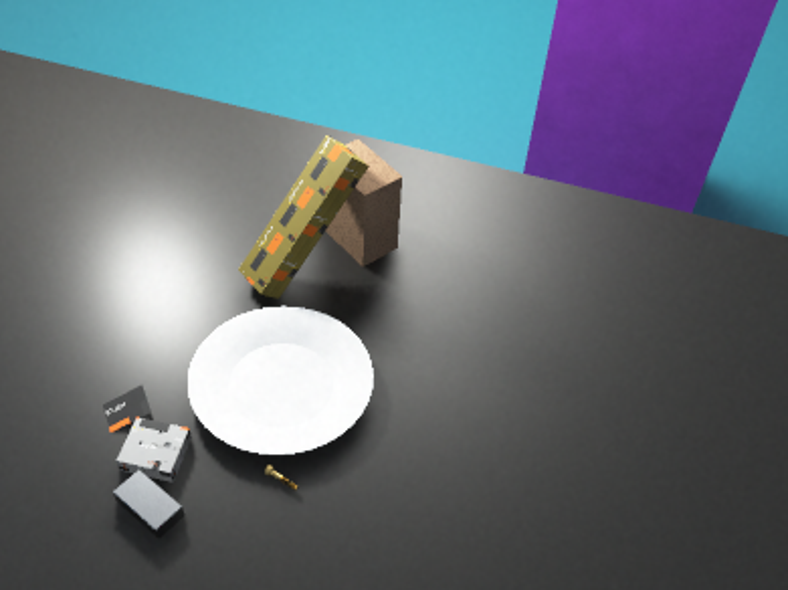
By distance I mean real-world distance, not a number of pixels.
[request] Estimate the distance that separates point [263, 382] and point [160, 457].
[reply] 16 cm
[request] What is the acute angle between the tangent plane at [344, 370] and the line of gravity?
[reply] 70°
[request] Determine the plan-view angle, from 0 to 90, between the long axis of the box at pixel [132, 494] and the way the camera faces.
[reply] 53°
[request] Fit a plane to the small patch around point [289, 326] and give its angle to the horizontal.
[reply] 20°
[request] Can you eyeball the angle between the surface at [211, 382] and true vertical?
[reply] 70°
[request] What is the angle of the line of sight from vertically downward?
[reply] 43°
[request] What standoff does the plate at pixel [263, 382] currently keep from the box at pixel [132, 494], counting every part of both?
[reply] 8 cm
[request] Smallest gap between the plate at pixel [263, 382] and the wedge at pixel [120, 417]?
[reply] 5 cm
